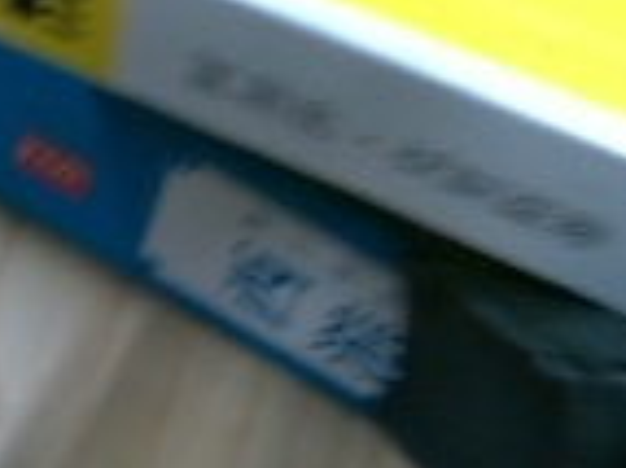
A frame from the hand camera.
For the blue book at 216,234 and the spot at pixel 308,98, which is farther from the camera?
Answer: blue book at 216,234
In terms of depth, which comes first from the camera: the spot at pixel 98,129 or the spot at pixel 523,89?
Answer: spot at pixel 523,89
Find the distance between the spot at pixel 365,452 and the camera. Give it in centimeters.
Answer: 12.5
What distance separates the spot at pixel 418,286 from the camera, in centimeters?
Answer: 9.3
Need depth of the spot at pixel 343,452 from the camera. Give it in centimeters.
Answer: 12.4
What depth does the camera see the spot at pixel 203,338 at, in centimeters?
Answer: 12.9
